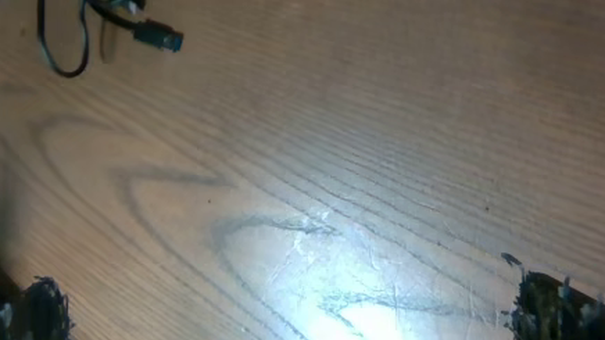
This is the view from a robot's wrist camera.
[request] From the camera's point of view, is the surface at (150, 153) more than 0.7 m away? Answer in JSON.
[reply] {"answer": false}
[request] From the camera's point of view, is the surface at (324, 4) more than 0.6 m away? Answer in JSON.
[reply] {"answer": false}
[request] From the camera's point of view, is the surface at (206, 88) more than 0.4 m away? Answer in JSON.
[reply] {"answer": false}
[request] From the camera's point of view, is the surface at (211, 43) more than 0.6 m away? Answer in JSON.
[reply] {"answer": false}
[request] From the camera's point of view, is the surface at (258, 40) more than 0.1 m away? Answer in JSON.
[reply] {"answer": true}
[request] From the camera's point of view, is the surface at (390, 136) more than 0.1 m away? Answer in JSON.
[reply] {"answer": true}
